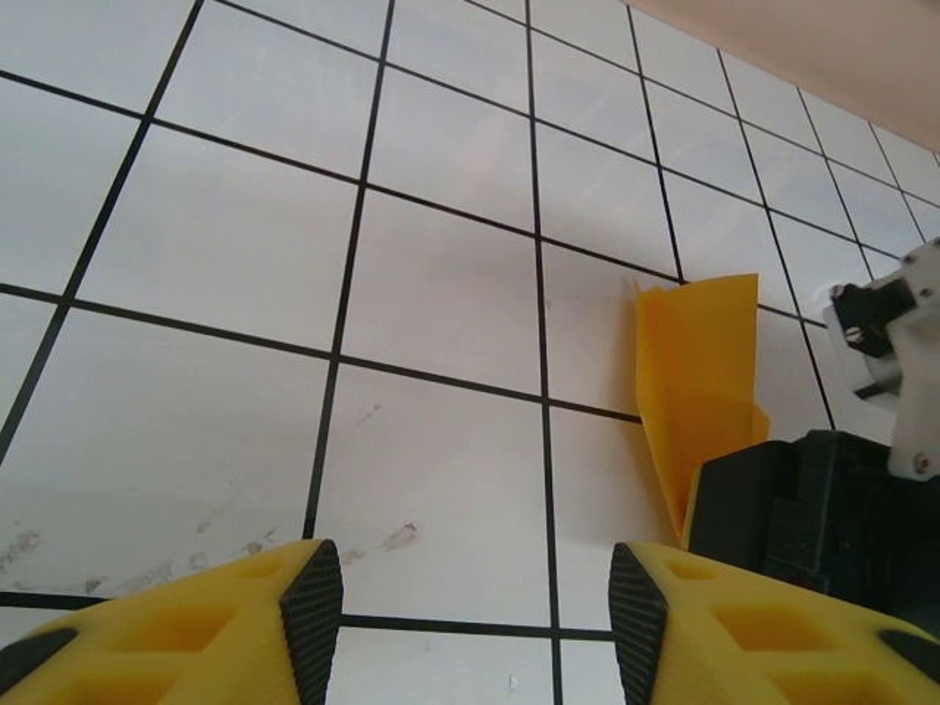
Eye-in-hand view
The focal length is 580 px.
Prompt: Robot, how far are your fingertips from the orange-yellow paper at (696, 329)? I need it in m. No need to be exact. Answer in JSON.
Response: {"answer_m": 0.26}

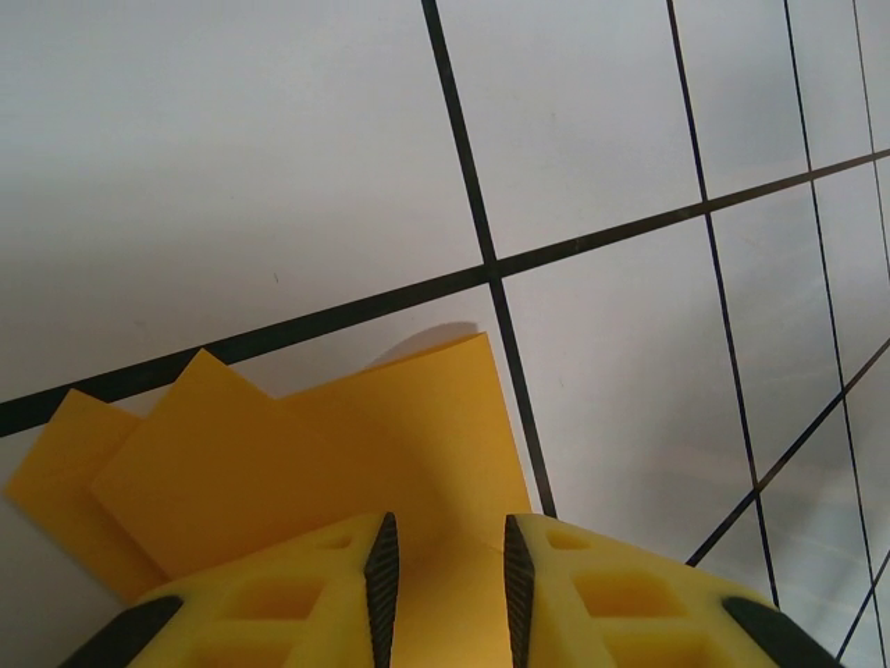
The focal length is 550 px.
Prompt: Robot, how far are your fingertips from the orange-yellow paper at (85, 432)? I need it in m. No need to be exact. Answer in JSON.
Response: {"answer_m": 0.06}

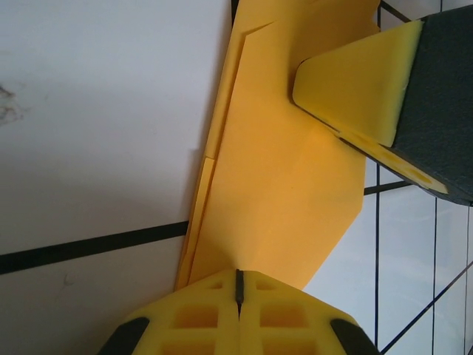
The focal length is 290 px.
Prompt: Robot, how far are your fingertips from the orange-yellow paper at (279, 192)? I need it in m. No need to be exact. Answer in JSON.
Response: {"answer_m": 0.04}

